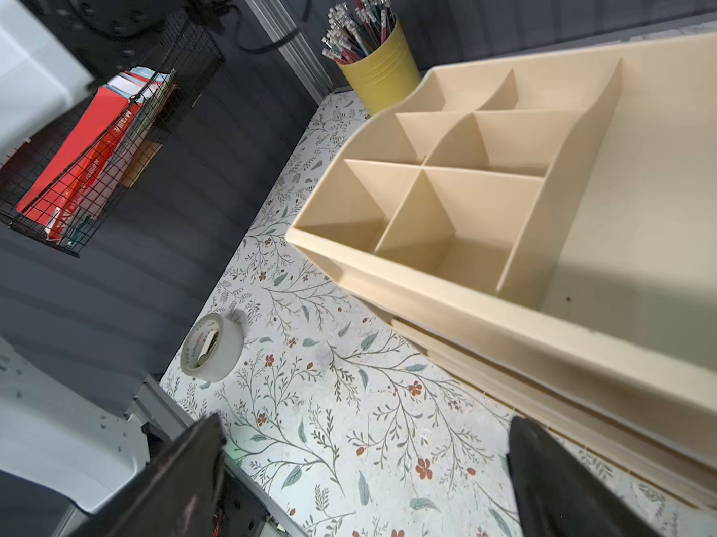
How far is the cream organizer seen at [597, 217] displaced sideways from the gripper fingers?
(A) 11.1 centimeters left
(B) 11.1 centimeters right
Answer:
B
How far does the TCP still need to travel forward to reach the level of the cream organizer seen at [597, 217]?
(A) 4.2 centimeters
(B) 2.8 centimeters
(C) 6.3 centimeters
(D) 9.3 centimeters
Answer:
D
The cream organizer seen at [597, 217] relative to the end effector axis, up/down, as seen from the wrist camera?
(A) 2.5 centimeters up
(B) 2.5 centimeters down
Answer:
A
